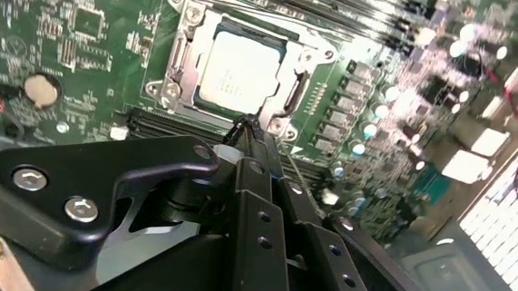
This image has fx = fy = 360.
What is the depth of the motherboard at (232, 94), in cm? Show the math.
Physical size: about 29.5 cm
Endpoints: (4, 94), (476, 94)
Apparent size = 476 - 4 = 472 px
Distance = focal length * physical size / apparent size = 360 * 29.5 / 472 = 22.5 cm
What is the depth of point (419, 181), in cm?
25.8
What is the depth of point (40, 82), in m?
0.222
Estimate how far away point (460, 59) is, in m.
0.213
